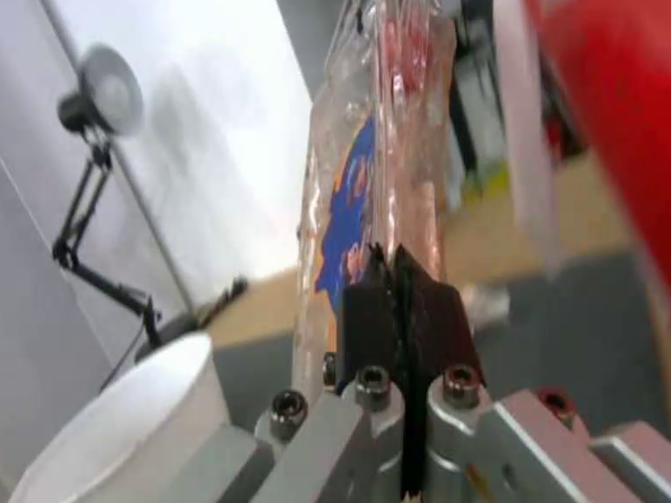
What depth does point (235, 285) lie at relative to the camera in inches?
40.43

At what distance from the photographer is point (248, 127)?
903mm

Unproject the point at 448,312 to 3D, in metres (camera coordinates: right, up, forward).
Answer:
(0.032, -0.013, 0.118)

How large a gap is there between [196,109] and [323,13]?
313 mm

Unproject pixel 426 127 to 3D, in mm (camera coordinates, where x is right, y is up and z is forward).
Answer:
(36, 36, 166)

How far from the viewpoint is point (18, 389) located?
3.558 ft

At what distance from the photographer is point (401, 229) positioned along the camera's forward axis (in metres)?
0.15

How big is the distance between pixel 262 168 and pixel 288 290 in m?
0.21

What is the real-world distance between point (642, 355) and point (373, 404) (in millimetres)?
329

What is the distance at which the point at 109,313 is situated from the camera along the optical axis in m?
1.28

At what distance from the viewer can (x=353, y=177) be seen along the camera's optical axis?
178mm

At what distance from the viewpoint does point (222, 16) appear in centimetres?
84.1

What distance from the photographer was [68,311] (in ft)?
4.20

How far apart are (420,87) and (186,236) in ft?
3.33

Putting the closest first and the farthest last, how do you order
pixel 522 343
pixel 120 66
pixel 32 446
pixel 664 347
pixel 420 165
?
pixel 420 165 < pixel 664 347 < pixel 522 343 < pixel 120 66 < pixel 32 446

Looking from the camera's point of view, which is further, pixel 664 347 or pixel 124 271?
pixel 124 271

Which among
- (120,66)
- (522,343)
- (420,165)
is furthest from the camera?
(120,66)

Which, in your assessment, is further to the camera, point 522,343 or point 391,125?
point 522,343

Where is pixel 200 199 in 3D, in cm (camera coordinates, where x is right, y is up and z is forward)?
(-32.1, 9.3, 103.1)

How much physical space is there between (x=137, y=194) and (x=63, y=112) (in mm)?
300

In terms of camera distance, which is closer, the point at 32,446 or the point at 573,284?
the point at 573,284

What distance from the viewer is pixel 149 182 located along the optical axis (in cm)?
108.3

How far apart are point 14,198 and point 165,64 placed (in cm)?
64.1
